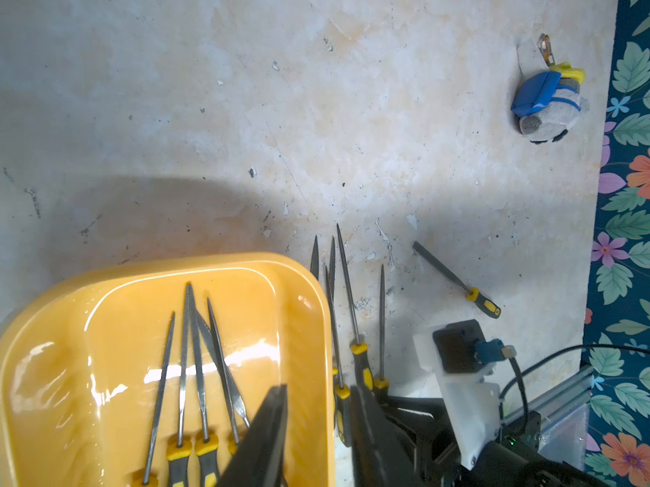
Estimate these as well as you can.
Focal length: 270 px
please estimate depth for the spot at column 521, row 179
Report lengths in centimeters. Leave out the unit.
38.4

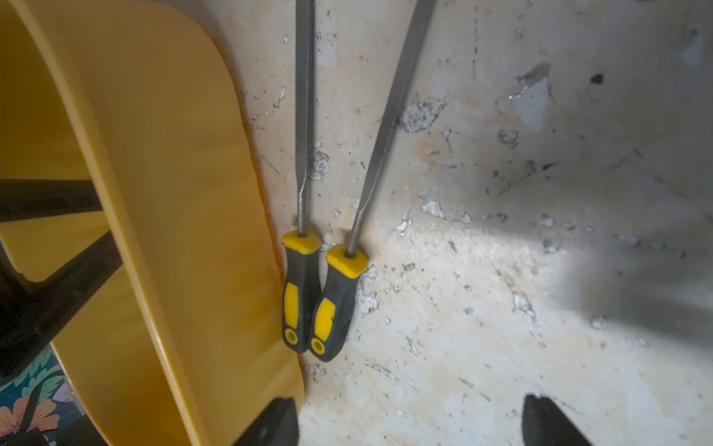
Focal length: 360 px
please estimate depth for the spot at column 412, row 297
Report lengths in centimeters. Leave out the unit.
14.8

